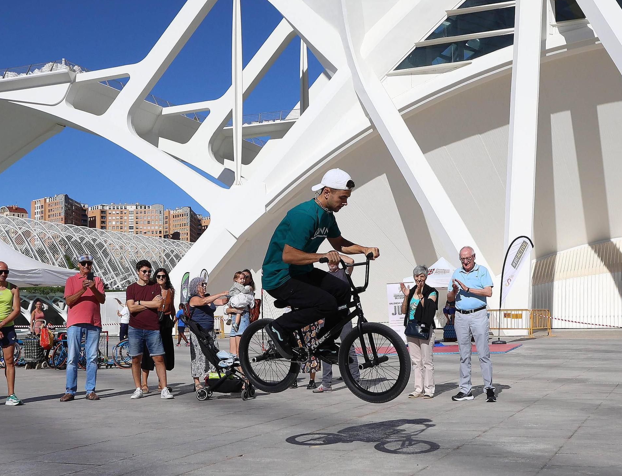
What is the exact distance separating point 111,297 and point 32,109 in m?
11.1

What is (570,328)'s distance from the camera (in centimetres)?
2921

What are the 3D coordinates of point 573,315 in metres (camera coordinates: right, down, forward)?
(11.21, 3.31, 29.31)

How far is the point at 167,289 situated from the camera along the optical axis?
10.9 m

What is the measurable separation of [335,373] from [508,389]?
15.3 ft

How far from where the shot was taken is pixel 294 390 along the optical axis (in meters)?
11.1

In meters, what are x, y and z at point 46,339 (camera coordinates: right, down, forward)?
(-6.31, 2.43, 16.32)

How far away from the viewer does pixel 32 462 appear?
5.65 meters

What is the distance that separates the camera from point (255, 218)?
29527 millimetres

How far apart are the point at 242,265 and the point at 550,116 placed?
14602 mm

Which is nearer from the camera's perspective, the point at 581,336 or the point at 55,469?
the point at 55,469

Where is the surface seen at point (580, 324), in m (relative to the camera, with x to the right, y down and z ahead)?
(11.43, 3.66, 29.15)

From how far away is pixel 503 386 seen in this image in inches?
421

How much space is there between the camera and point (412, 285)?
17.6 meters

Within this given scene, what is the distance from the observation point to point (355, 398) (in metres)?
9.88

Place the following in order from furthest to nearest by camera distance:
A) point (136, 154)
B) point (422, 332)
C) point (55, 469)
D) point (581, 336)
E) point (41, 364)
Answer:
point (136, 154) → point (581, 336) → point (41, 364) → point (422, 332) → point (55, 469)

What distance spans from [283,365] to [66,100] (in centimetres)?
3249

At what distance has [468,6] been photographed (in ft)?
89.0

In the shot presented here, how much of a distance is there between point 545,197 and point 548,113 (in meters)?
3.68

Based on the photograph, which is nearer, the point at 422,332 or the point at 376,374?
the point at 376,374

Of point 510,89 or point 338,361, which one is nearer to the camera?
point 338,361

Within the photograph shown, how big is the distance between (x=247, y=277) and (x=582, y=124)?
20.0 meters

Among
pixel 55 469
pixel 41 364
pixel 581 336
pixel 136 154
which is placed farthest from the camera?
pixel 136 154
